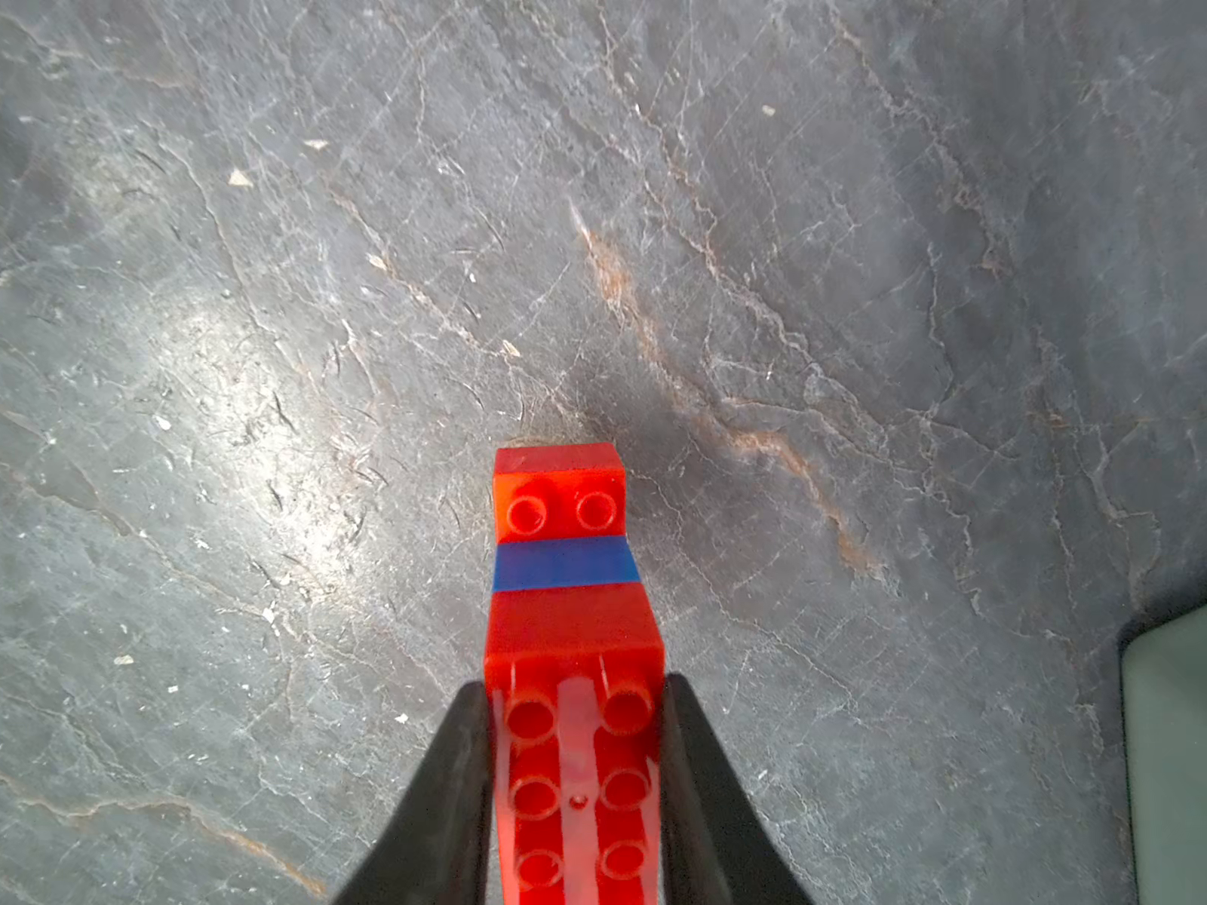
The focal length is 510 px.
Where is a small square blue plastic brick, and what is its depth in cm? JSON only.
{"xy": [579, 560], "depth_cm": 11.2}
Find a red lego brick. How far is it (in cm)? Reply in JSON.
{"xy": [560, 488], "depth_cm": 12.1}
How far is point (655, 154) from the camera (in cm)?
15.4
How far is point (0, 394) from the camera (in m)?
0.155
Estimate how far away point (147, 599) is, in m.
0.179
